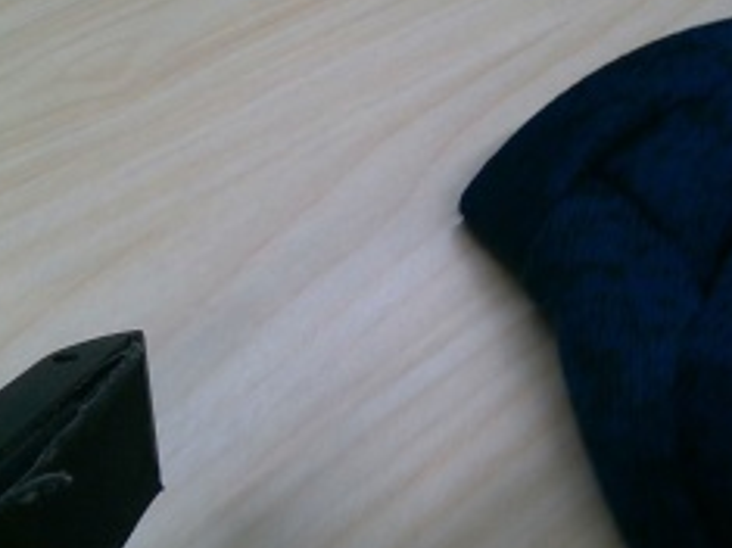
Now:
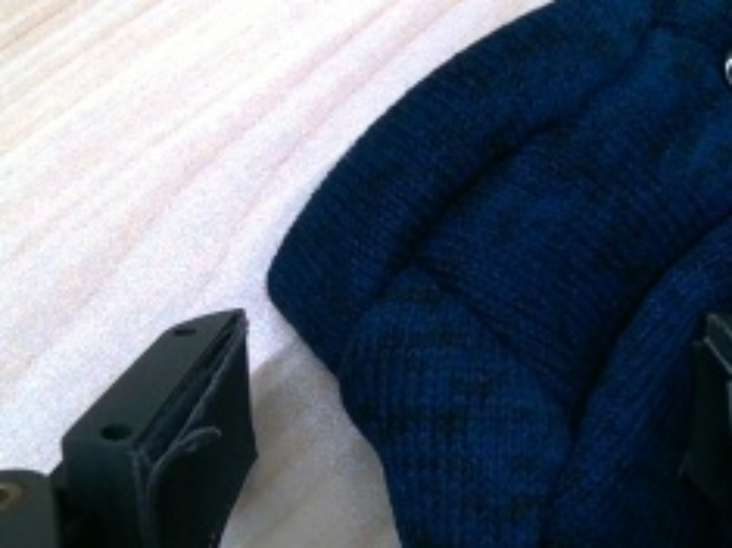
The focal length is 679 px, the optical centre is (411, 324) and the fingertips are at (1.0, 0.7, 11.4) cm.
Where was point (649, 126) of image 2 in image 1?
out of view
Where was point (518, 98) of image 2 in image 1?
[671, 80]
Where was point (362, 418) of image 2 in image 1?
[545, 279]
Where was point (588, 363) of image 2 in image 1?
[715, 255]
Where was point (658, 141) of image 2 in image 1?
out of view
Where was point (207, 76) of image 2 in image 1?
[404, 68]
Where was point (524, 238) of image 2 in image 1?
[675, 160]
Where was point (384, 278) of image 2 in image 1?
[574, 182]
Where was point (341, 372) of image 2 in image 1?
[529, 249]
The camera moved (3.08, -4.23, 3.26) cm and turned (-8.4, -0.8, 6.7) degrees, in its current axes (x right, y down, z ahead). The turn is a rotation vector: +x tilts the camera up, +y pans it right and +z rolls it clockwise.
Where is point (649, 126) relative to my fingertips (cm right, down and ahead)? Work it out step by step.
Same point in image 1: out of view, so can't triangulate
Depth by eye ≈ 9.8 cm
Right of the camera = (x − centre x) × depth / focal length = (649 − 411) × 9.8 / 679 = 3.4 cm
Down from the camera = (y − centre y) × depth / focal length = (126 − 324) × 9.8 / 679 = -2.9 cm
Offset = (right, down, depth) − fingertips = (3.4, -2.9, 9.8) − (1.0, 0.7, 11.4) = (2.4, -3.6, -1.6) cm
If I closed now, would that point be between the fingertips? no
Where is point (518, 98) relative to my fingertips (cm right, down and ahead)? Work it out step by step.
Same point in image 1: (671, 80)
Lens distortion: small
Corrected for the turn = (671, 80) rotated by (8.4, 0.8, -6.7) degrees = (662, -74)
Disparity in y = -74 − 98 = -172 px
Pixels from centre = -74 − 324 = -398 px
Depth = (focal length × move down − pixels from centre × move ahead) / disparity = (679 × (-4.23) − (-398) × 3.26) / (-172) = (-2872.17 − (-1297.48)) / (-172) = -1574.69 / (-172) = 9.2 cm
Right of the camera = (x − centre x) × depth / focal length = (518 − 411) × 9.2 / 679 = 1.4 cm
Down from the camera = (y − centre y) × depth / focal length = (98 − 324) × 9.2 / 679 = -3.1 cm
Offset = (right, down, depth) − fingertips = (1.4, -3.1, 9.2) − (1.0, 0.7, 11.4) = (0.4, -3.8, -2.2) cm
If I closed now, would that point be between the fingertips? no
